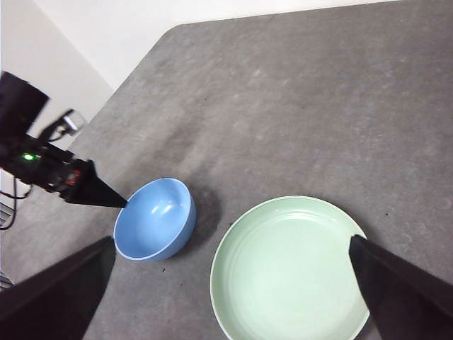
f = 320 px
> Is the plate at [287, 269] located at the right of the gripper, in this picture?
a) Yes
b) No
a
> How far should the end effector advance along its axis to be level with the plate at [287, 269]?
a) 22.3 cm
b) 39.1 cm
a
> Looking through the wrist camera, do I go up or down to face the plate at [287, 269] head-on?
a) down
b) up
a
